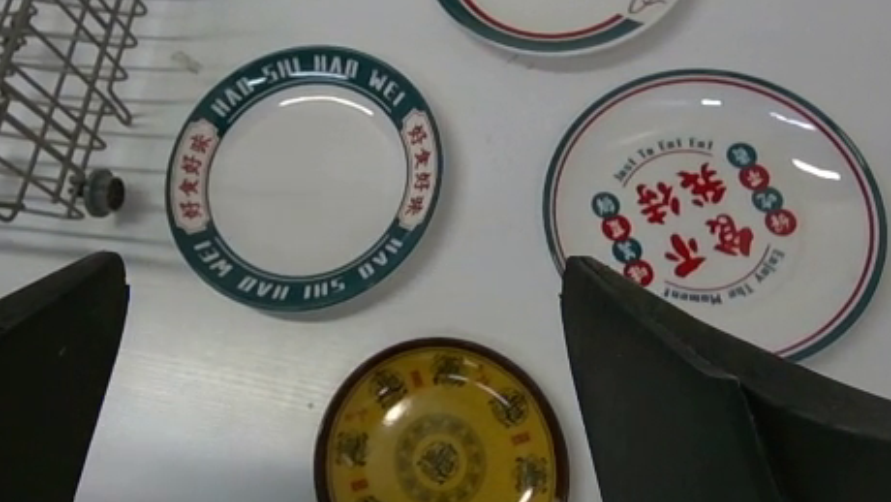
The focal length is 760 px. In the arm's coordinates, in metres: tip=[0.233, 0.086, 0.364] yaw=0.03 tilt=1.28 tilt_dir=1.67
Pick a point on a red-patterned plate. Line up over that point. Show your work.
Red-patterned plate: pixel (715, 208)
Spot straight below the gripper: (478, 427)
Gap right in the picture ≈ 0.157 m
Gap up in the picture ≈ 0.131 m
Picture right, in the arm's axes = (cos(yaw), sin(yaw)) = (cos(0.03), sin(0.03)) = (1.000, 0.030)
Picture up, in the arm's axes = (-sin(yaw), cos(yaw)) = (-0.030, 1.000)
Move = gap right · picture right + gap up · picture up = 0.157 · (1.000, 0.030) + 0.131 · (-0.030, 1.000) = (0.153, 0.136) m
New position = tip + move = (0.233, 0.086) + (0.153, 0.136) = (0.386, 0.222) m
Length of the move = √(0.153² + 0.136²) = 0.205 m
Lined up before moving (within 0.02 m)? 0.205 ≥ 0.02, so no
